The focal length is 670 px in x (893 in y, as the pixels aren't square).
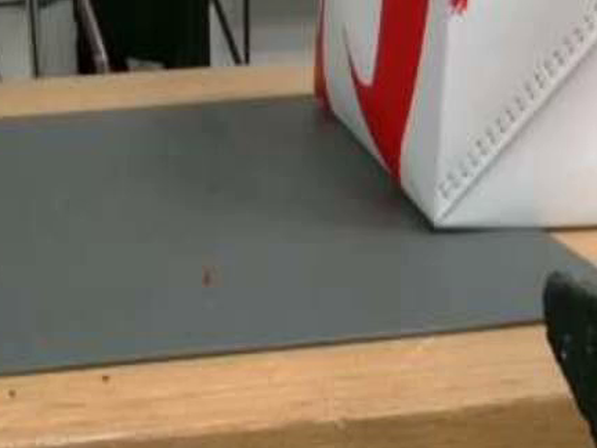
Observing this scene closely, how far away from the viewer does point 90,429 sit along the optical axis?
16.2 centimetres

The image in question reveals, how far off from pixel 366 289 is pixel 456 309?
30mm

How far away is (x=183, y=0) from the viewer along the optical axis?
8.505 feet

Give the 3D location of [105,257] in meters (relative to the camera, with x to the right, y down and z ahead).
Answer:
(-0.079, 0.010, 0.265)

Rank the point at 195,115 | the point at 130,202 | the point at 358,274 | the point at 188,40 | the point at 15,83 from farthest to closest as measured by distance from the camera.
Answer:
the point at 188,40
the point at 15,83
the point at 195,115
the point at 130,202
the point at 358,274

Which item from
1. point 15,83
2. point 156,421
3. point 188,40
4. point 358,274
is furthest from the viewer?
point 188,40

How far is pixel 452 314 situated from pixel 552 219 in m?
0.088

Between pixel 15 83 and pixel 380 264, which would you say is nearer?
pixel 380 264

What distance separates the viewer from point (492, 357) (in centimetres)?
19.3

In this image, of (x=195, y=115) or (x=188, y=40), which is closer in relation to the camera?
(x=195, y=115)

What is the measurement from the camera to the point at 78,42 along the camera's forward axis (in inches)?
102.91

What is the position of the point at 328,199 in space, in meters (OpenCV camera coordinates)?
(0.013, -0.008, 0.324)

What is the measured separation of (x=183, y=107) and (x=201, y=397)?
41.8 cm

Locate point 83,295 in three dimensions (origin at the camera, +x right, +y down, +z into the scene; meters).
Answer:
(-0.077, 0.019, 0.233)

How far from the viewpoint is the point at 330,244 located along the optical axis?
272 mm

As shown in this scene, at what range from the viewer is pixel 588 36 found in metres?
0.273

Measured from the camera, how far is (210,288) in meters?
0.235

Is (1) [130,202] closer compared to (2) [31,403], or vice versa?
(2) [31,403]

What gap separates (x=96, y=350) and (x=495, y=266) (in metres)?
0.141

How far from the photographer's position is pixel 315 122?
480 mm

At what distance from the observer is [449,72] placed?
0.885 ft

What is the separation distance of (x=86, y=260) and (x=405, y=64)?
0.153 metres

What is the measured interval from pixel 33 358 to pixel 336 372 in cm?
8.9
